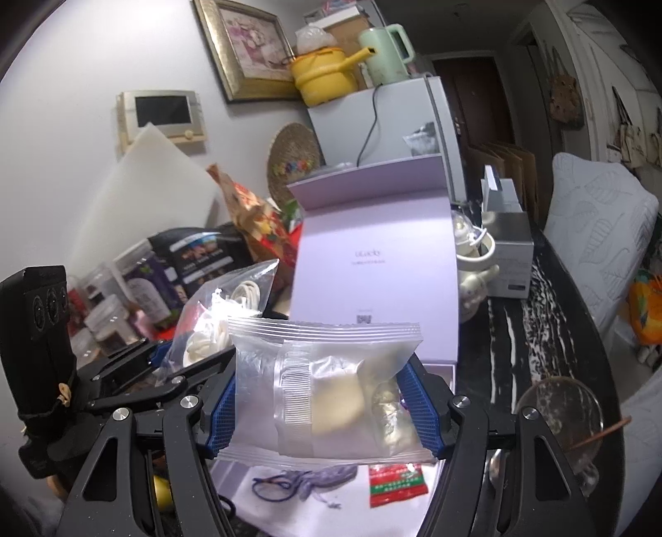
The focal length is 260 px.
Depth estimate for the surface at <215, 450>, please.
6.0 cm.
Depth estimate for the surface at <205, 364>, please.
12.5 cm.
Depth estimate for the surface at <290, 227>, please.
55.7 cm.
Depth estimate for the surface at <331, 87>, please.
70.5 cm.
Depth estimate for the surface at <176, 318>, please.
29.7 cm.
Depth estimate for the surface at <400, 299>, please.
28.6 cm.
